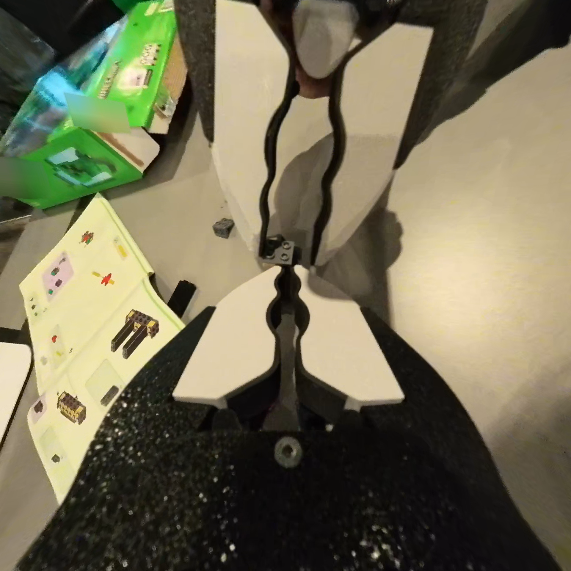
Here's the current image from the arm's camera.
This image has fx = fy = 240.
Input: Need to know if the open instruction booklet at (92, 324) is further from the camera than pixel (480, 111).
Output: yes
